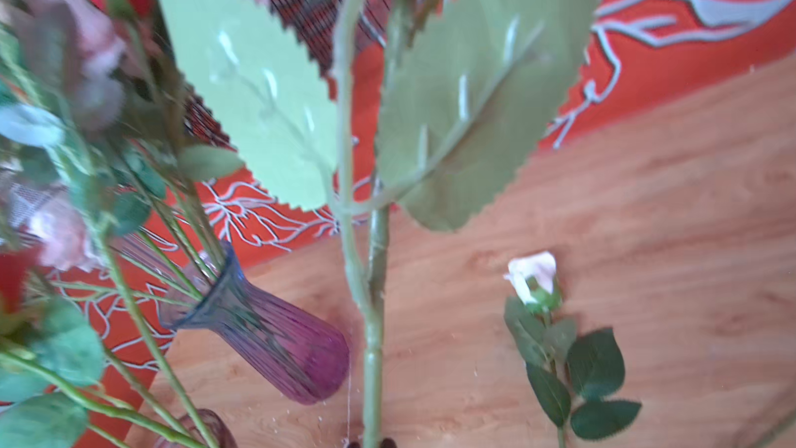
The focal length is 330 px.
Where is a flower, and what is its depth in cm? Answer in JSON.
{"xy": [533, 270], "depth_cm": 34.8}
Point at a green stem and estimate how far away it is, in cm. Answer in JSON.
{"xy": [104, 245], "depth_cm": 18.5}
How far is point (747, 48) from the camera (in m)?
0.380
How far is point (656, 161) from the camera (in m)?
0.382
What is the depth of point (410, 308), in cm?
45.9
